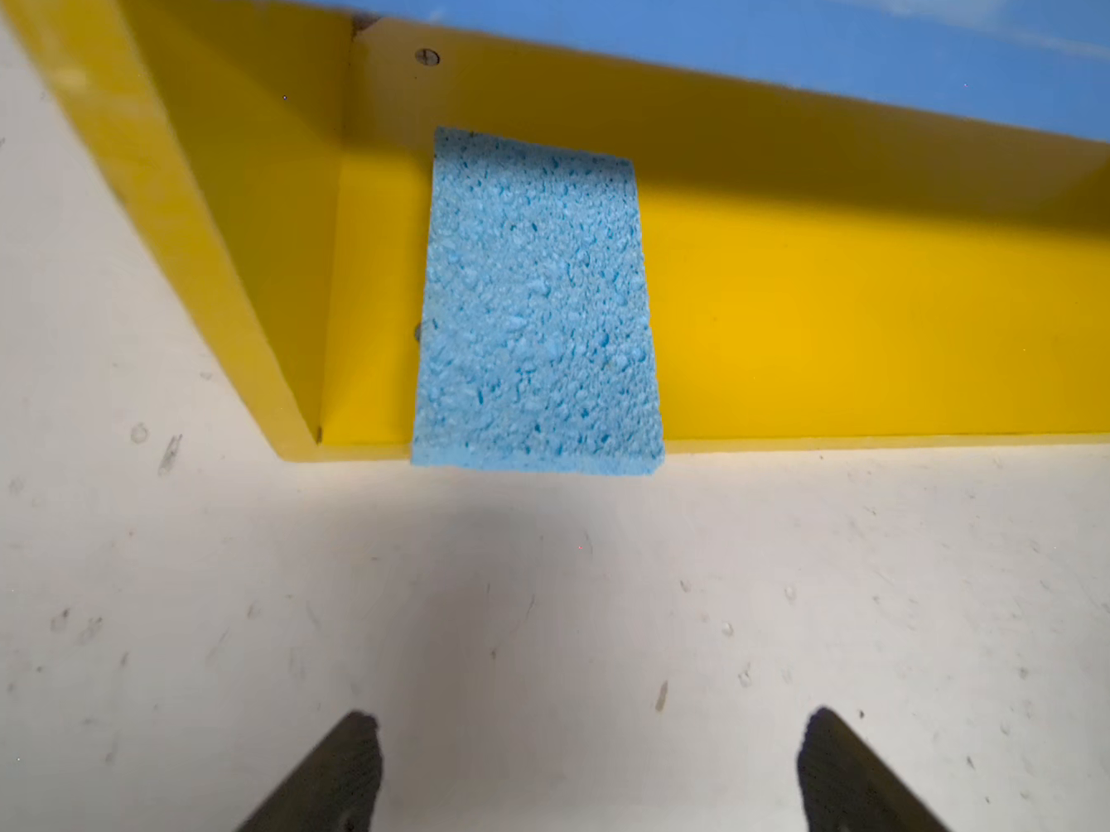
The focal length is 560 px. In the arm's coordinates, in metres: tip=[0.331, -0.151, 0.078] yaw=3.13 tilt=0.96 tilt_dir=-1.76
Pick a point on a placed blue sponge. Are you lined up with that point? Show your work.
Placed blue sponge: pixel (536, 371)
Spot straight below the gripper: (518, 732)
Error right in the picture ≈ -0.002 m
Error up in the picture ≈ 0.094 m
Picture right, in the arm's axes = (cos(yaw), sin(yaw)) = (cos(3.13), sin(3.13)) = (-1.000, 0.012)
Picture up, in the arm's axes = (-sin(yaw), cos(yaw)) = (-0.012, -1.000)
Move = error right * picture right + error up * picture up = -0.002 * (-1.000, 0.012) + 0.094 * (-0.012, -1.000) = (0.001, -0.094) m
Target = tip + move = (0.331, -0.151) + (0.001, -0.094) = (0.332, -0.245) m
Distance to move = sqrt(0.001^2 + (-0.094)^2) = 0.094 m
Lined up (within 0.02 m)? 0.094 >= 0.02, so no
